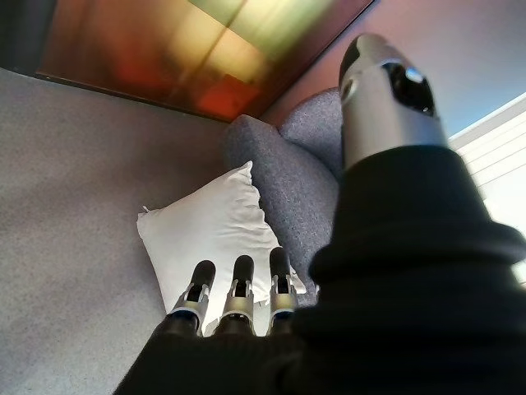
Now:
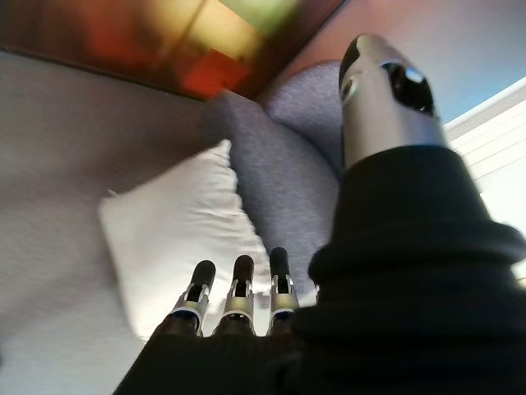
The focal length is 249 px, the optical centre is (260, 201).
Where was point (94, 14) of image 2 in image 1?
[126, 46]
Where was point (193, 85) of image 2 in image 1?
[207, 105]
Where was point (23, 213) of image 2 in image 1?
[72, 228]
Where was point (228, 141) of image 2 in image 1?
[251, 162]
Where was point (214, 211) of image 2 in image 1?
[244, 225]
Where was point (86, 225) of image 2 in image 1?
[124, 238]
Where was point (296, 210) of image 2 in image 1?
[313, 222]
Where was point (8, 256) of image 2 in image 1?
[62, 267]
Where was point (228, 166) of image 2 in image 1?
[252, 184]
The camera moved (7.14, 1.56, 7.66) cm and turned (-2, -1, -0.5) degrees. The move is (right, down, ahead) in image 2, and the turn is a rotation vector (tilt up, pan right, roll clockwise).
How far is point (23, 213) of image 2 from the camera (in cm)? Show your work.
Match in image 1: (72, 228)
Lens distortion: small
Without the rotation = (72, 228) rotated by (2, 1, 0.5) degrees = (79, 217)
Disparity in x = 79 − 23 = 56 px
Pixels from centre = 79 − 260 = -181 px
Depth = (focal length × move right − pixels from centre × move ahead) ÷ disparity = (249 × 7.14 − (-181) × 7.66) ÷ 56 = (1777.86 − (-1386.46)) ÷ 56 = 3164.32 ÷ 56 = 56.5 cm
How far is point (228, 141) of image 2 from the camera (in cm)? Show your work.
Match in image 1: (251, 162)
Lens distortion: small
Without the rotation = (251, 162) rotated by (2, 1, 0.5) degrees = (256, 153)
Disparity in x = 256 − 228 = 28 px
Pixels from centre = 256 − 260 = -4 px
Depth = (focal length × move right − pixels from centre × move ahead) ÷ disparity = (249 × 7.14 − (-4) × 7.66) ÷ 28 = (1777.86 − (-30.64)) ÷ 28 = 1808.5 ÷ 28 = 64.6 cm
